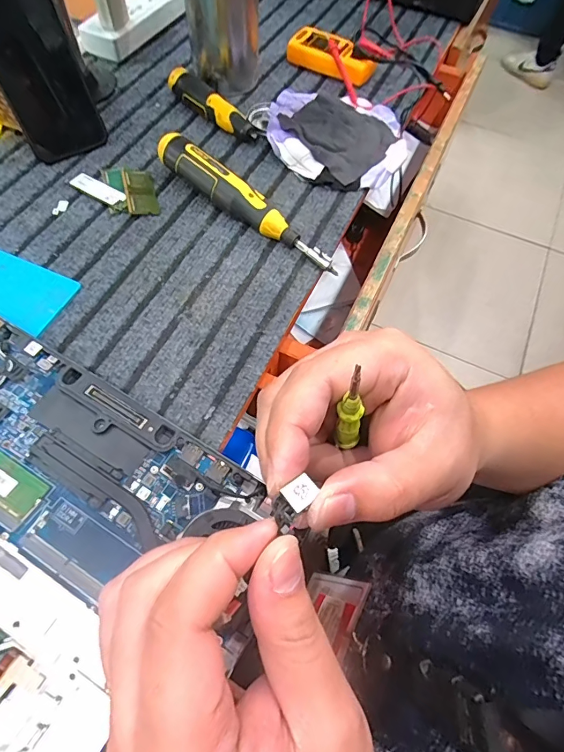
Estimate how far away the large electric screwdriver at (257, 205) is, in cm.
42.6
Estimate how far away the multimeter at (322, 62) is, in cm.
57.8
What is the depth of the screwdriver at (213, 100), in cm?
50.9
